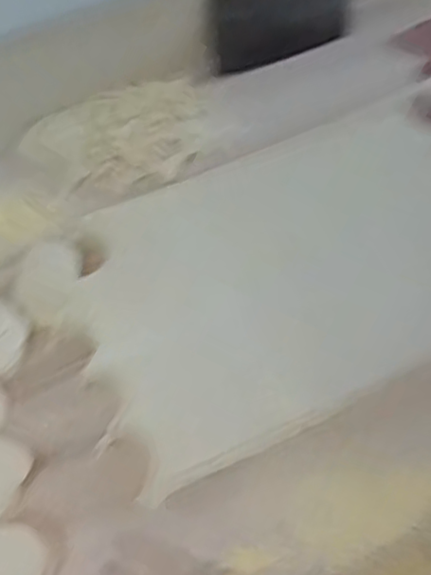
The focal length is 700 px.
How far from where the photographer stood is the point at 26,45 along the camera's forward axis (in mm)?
742

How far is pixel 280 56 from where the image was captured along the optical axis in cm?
87.1

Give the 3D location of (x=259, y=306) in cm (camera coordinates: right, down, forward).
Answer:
(4.2, 1.9, 70.0)

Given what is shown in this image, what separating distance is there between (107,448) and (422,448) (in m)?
0.28

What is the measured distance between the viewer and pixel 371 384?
675mm

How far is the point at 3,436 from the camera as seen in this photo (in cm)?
61.2

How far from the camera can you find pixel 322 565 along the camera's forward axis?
1.926ft

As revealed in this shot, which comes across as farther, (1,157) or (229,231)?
(1,157)

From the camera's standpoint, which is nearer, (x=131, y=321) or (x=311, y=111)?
(x=131, y=321)

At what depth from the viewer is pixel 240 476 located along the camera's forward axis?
0.62 m

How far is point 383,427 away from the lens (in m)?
0.66

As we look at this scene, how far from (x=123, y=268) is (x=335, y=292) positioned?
0.701 feet

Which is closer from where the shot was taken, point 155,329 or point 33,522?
point 33,522

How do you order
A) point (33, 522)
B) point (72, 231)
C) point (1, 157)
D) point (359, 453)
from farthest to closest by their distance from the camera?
1. point (1, 157)
2. point (72, 231)
3. point (359, 453)
4. point (33, 522)

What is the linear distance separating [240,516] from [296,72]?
0.54m

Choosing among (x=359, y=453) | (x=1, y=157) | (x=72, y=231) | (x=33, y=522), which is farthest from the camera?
(x=1, y=157)

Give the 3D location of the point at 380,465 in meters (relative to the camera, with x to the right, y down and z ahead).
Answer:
(0.146, 0.159, 0.636)

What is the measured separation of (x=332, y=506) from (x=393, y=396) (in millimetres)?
124

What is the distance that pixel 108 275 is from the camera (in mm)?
689

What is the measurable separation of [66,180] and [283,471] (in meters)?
0.39

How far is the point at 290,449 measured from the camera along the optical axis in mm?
636

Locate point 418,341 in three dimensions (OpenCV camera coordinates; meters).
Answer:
(0.194, 0.052, 0.691)

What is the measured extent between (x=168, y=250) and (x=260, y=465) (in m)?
0.23
